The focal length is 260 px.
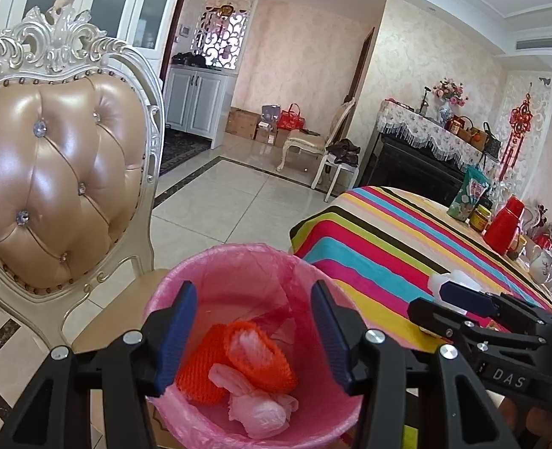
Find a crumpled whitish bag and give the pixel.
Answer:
(260,410)

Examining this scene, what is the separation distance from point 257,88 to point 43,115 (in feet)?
13.874

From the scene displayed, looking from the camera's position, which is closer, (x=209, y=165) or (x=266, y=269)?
(x=266, y=269)

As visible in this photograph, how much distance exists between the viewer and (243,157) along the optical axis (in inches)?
125.97

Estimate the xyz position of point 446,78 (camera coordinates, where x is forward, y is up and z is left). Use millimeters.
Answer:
(2106, 1585, -1928)

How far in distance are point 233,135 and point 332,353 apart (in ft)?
13.670

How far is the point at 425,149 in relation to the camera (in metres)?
2.311

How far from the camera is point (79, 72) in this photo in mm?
313

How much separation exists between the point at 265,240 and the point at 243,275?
4.786 ft

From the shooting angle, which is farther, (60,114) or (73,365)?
(60,114)

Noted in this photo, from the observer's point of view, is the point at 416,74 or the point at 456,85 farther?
the point at 416,74

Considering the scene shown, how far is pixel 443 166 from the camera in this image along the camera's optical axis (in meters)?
2.286

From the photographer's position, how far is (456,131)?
219.0cm

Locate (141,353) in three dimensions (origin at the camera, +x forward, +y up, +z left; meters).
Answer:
(0.070, -0.043, 0.043)

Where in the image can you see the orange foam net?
(243, 362)

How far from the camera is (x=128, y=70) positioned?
428 millimetres

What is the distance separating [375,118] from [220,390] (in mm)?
2927

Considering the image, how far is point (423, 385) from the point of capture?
0.067 meters

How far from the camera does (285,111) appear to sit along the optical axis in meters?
3.925
